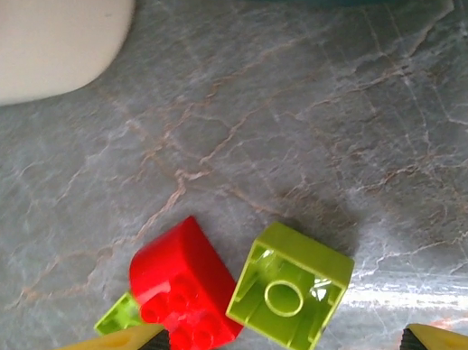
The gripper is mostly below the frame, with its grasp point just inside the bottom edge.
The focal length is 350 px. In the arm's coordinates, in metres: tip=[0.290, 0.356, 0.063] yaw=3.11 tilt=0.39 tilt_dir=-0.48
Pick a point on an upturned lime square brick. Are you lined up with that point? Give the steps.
Upturned lime square brick: pixel (290, 289)
Going straight down, the gripper lands at: (308, 297)
Offset right in the image ≈ -0.007 m
Offset up in the image ≈ 0.001 m
Image right, in the arm's axes = (cos(yaw), sin(yaw)) = (cos(3.11), sin(3.11)) = (-1.000, 0.032)
Image up, in the arm's axes = (-sin(yaw), cos(yaw)) = (-0.032, -1.000)
Move = offset right × image right + offset up × image up = -0.007 × (-1.000, 0.032) + 0.001 × (-0.032, -1.000) = (0.007, -0.001) m
Target = tip + move = (0.290, 0.356) + (0.007, -0.001) = (0.297, 0.355) m
Distance to move = √(0.007² + (-0.001)²) = 0.007 m
Lined up (within 0.02 m)? 0.007 < 0.02, so yes
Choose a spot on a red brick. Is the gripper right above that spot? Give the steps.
Red brick: pixel (182, 284)
Going straight down, the gripper lands at: (308, 297)
Offset right in the image ≈ -0.047 m
Offset up in the image ≈ -0.002 m
Image right, in the arm's axes = (cos(yaw), sin(yaw)) = (cos(3.11), sin(3.11)) = (-1.000, 0.032)
Image up, in the arm's axes = (-sin(yaw), cos(yaw)) = (-0.032, -1.000)
Move = offset right × image right + offset up × image up = -0.047 × (-1.000, 0.032) + (-0.002) × (-0.032, -1.000) = (0.047, 0.000) m
Target = tip + move = (0.290, 0.356) + (0.047, 0.000) = (0.337, 0.356) m
Distance to move = √(0.047² + 0.000²) = 0.047 m
Lined up (within 0.02 m)? 0.047 ≥ 0.02, so no
